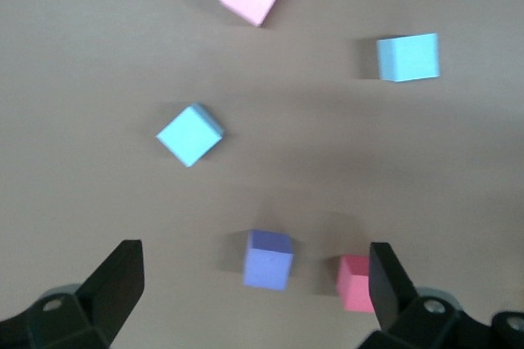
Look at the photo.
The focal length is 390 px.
> Is the purple cube at (x=268, y=258) positioned less than 84 cm from the arm's fingertips? Yes or no?
yes
